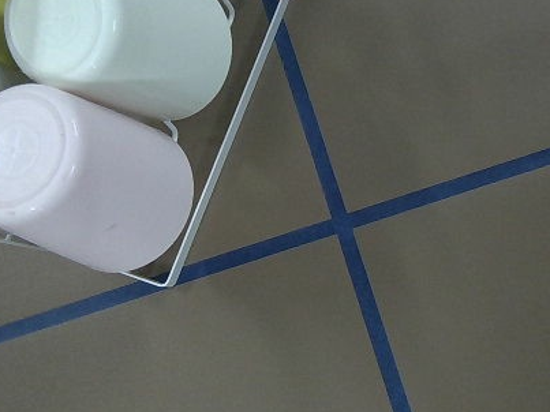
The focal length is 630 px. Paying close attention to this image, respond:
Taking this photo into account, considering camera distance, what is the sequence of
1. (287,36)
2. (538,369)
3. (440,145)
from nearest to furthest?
1. (538,369)
2. (440,145)
3. (287,36)

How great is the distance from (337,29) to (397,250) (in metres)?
0.148

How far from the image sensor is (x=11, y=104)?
25.5 centimetres

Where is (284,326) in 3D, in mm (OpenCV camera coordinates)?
(6, 72, 385)

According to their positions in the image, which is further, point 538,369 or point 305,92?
point 305,92

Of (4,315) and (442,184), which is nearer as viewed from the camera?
(442,184)

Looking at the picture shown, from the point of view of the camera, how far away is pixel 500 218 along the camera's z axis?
0.374 m

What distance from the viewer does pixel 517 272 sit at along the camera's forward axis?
36.8cm

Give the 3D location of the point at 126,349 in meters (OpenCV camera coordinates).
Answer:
(-0.089, 0.087, 0.399)

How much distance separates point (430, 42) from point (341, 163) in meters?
0.097

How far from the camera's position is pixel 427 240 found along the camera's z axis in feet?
1.243

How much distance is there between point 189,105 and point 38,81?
0.240 feet

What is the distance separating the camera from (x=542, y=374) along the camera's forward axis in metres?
0.358

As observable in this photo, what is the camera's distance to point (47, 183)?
246 mm

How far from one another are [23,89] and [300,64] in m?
0.196

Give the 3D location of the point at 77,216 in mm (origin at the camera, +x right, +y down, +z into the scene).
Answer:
(-77, 4, 257)

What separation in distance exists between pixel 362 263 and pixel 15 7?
0.229 metres

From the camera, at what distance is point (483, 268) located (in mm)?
371

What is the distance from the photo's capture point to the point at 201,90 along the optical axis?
314mm

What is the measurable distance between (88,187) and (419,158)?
211mm

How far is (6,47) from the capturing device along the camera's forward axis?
0.993ft

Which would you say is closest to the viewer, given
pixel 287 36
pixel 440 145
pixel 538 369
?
pixel 538 369

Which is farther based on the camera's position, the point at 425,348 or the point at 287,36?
the point at 287,36
